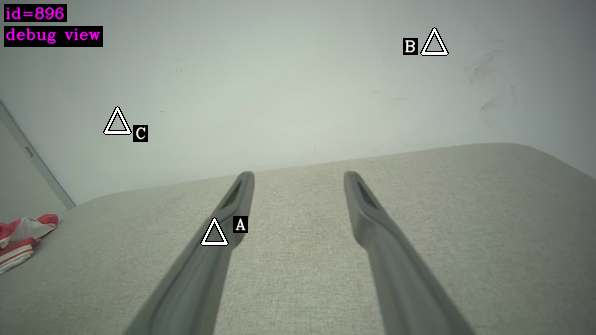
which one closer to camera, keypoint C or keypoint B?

keypoint B

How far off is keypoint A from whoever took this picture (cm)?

7.5

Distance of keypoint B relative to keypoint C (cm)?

89.5

